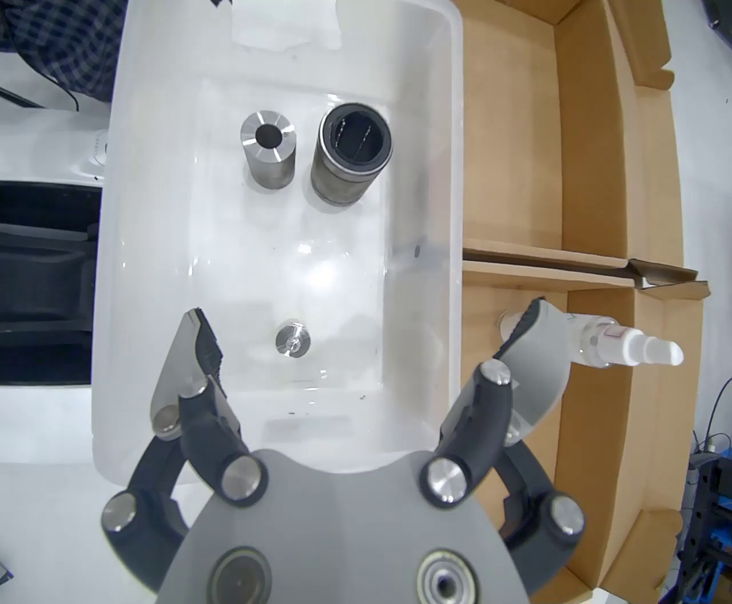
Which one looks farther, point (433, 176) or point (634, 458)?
point (634, 458)

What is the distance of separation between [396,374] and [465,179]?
0.680ft

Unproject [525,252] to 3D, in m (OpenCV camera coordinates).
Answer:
(0.137, -0.030, 0.215)

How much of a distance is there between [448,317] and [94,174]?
54.0cm

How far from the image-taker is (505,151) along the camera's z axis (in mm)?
288

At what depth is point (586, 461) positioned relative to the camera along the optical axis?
0.270 meters

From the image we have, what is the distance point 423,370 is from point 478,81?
0.310m

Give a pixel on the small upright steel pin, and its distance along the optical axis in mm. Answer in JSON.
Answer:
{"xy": [291, 340], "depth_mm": 195}

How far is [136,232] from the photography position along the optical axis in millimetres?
153

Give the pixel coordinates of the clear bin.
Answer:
(456,142)

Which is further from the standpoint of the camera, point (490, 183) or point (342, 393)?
point (490, 183)

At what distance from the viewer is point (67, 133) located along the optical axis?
39.5 centimetres

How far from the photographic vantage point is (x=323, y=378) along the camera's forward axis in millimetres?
246

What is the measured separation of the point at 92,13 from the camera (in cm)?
31.6

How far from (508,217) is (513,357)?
253mm

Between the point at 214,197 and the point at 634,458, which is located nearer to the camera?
the point at 214,197

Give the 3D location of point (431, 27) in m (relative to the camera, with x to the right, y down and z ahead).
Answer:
(0.053, -0.183, 0.179)

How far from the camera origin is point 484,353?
27.9 centimetres

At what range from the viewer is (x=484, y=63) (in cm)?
28.5
